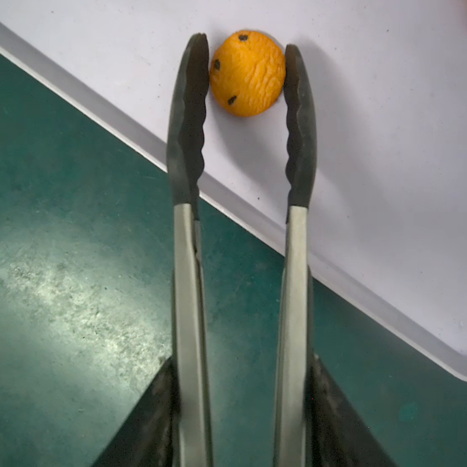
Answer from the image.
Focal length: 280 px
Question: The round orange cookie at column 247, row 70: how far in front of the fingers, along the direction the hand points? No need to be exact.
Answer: 0.10 m

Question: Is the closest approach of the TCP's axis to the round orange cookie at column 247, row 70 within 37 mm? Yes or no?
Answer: No

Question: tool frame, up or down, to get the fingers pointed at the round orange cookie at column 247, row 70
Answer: Up

